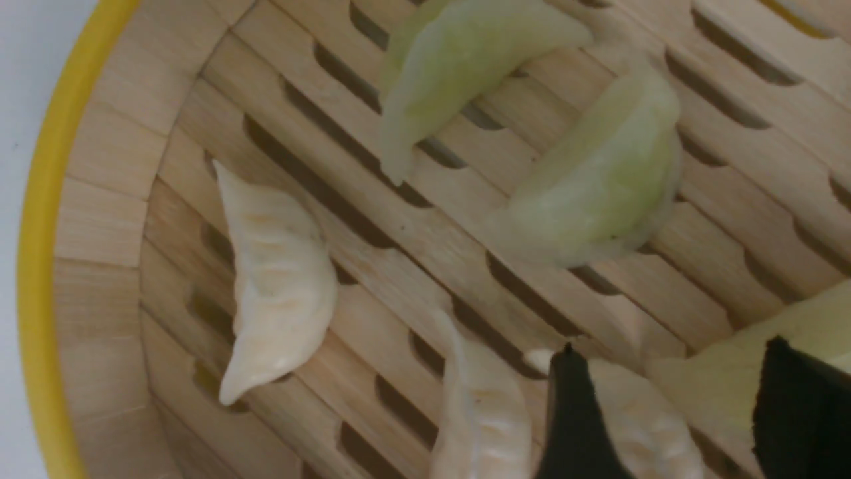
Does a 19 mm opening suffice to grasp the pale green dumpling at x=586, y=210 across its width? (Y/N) N.
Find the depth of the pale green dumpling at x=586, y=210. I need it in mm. Roughly 144 mm.
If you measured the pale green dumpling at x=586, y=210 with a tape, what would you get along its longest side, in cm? Roughly 4.9 cm.
